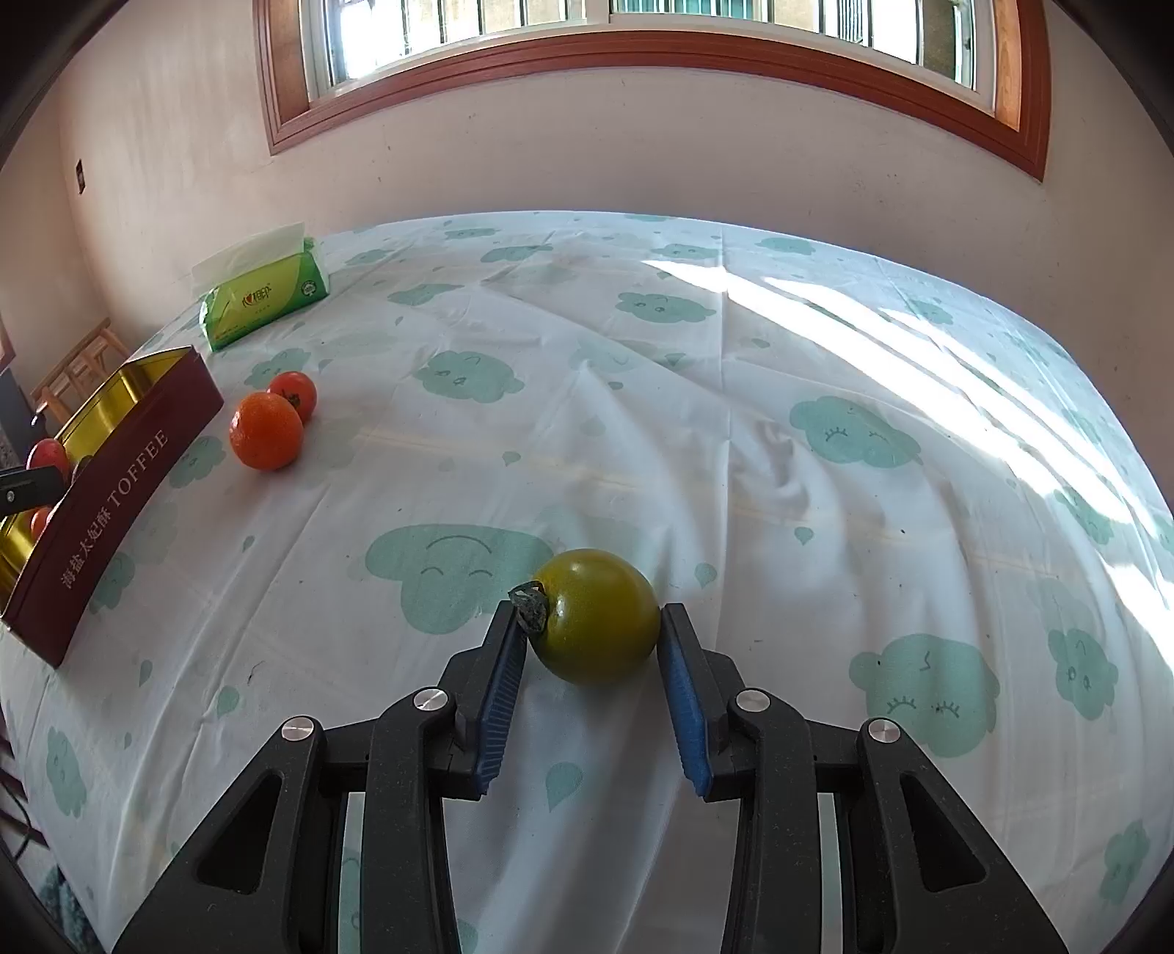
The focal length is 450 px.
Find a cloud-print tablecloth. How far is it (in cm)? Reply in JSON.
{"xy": [734, 456], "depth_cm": 17.8}
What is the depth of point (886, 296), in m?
0.314
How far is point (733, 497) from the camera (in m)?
0.164
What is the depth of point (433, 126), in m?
0.573
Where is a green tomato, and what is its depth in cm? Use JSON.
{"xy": [596, 615], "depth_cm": 10.5}
